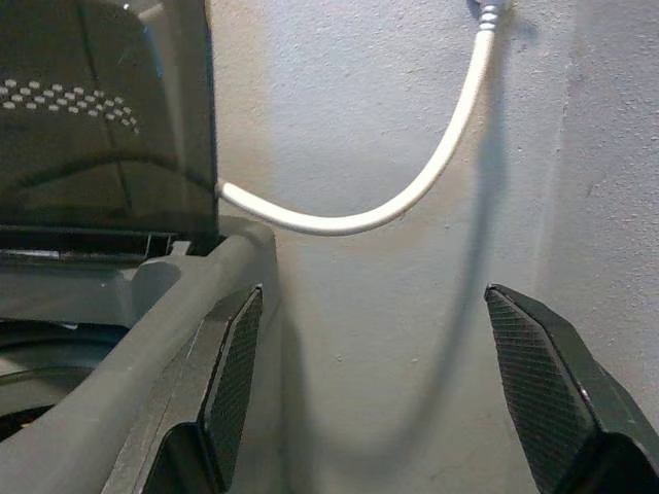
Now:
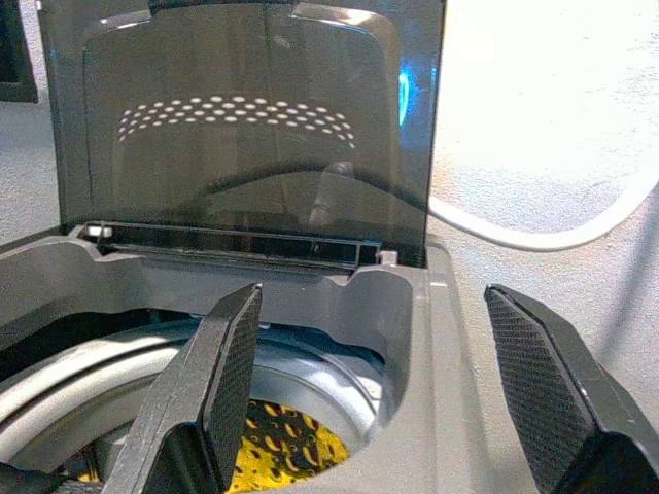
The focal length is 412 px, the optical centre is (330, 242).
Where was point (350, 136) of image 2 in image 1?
[133, 121]
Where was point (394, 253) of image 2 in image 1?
[188, 243]
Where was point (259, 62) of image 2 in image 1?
[31, 44]
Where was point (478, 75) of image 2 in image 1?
[303, 53]
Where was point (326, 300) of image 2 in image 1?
[126, 295]
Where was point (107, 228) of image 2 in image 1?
out of view
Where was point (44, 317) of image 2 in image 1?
out of view
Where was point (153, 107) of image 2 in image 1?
out of view
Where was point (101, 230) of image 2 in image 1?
out of view
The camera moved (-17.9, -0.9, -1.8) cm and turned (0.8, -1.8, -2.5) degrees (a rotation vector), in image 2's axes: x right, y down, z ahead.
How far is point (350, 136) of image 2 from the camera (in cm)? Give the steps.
Same point in image 1: (133, 121)
Lens distortion: small
With the camera's turn undone = (133, 121) rotated by (-0.8, 1.8, 2.5) degrees = (155, 121)
Parallax in x = 155 - 350 = -195 px
Pixels from centre = 155 - 330 = -175 px
Depth = (focal length * move right - pixels from centre * move ahead) / parallax = (412 * (-17.9) - (-175) * (-1.8)) / (-195) = (-7374.8 - 315) / (-195) = -7689.8 / (-195) = 39.4 cm
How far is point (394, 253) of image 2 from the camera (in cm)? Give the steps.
Same point in image 1: (188, 243)
Lens distortion: small
With the camera's turn undone = (188, 243) rotated by (-0.8, 1.8, 2.5) degrees = (202, 243)
Parallax in x = 202 - 394 = -192 px
Pixels from centre = 202 - 330 = -128 px
Depth = (focal length * move right - pixels from centre * move ahead) / parallax = (412 * (-17.9) - (-128) * (-1.8)) / (-192) = (-7374.8 - 230.4) / (-192) = -7605.2 / (-192) = 39.6 cm
